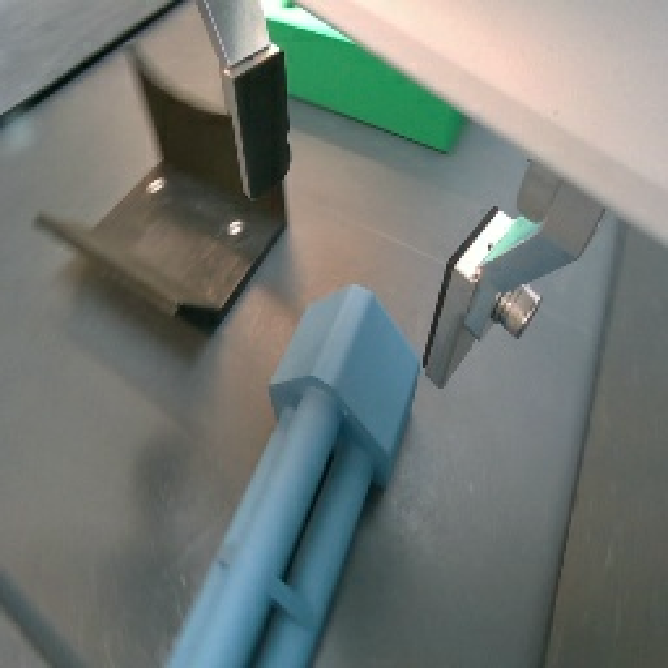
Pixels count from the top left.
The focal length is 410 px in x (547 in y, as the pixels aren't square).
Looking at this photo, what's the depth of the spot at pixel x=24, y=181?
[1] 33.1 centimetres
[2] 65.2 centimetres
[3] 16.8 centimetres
1

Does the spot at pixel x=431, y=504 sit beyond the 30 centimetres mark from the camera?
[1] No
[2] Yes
1

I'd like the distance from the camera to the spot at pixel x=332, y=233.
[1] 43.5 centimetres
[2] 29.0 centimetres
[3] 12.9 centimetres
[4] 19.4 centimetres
2

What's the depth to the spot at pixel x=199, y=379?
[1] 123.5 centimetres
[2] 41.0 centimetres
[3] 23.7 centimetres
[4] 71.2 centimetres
3

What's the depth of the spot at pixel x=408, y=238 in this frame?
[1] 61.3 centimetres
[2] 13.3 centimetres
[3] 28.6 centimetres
3

